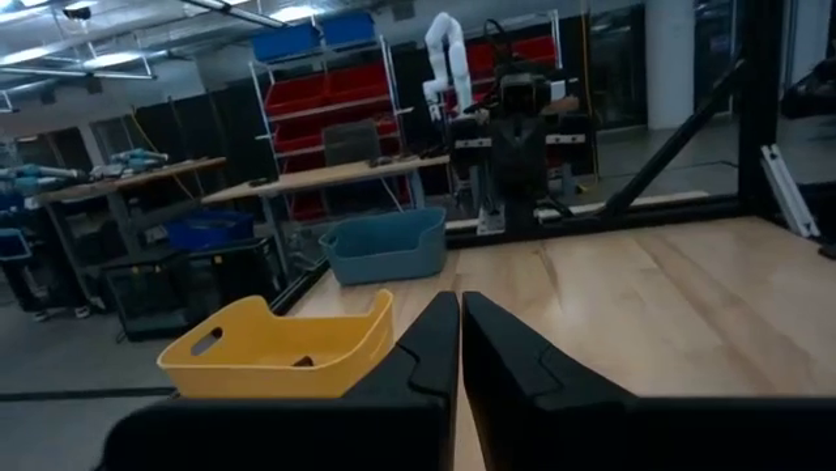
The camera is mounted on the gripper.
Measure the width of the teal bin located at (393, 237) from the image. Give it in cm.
19.0 centimetres

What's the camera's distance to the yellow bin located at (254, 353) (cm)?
48.2 centimetres

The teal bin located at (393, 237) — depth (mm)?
775 millimetres

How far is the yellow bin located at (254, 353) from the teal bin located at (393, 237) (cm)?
35.2 centimetres

